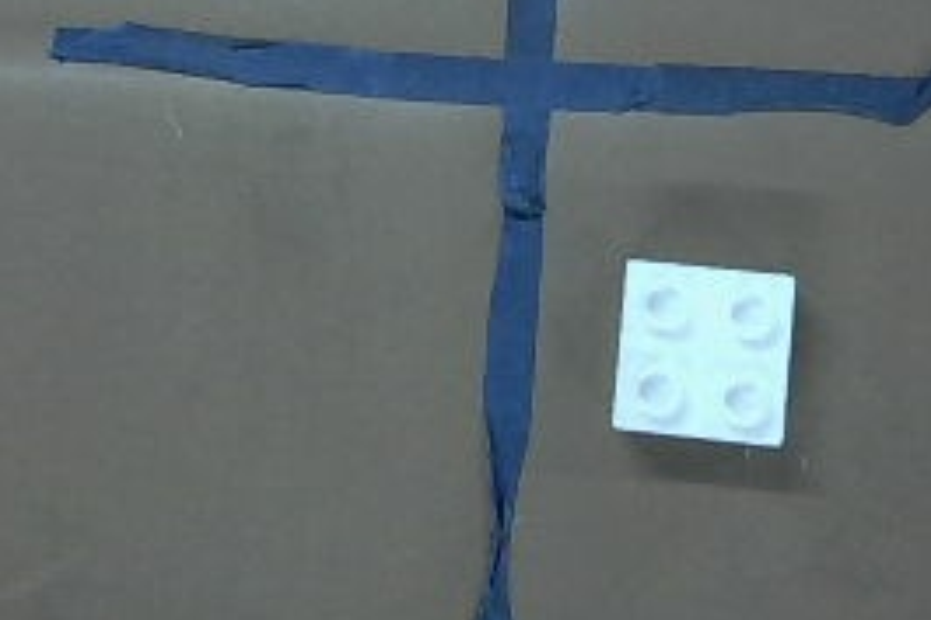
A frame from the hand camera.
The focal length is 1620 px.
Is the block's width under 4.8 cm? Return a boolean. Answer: true
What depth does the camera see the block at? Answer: 30.3 cm
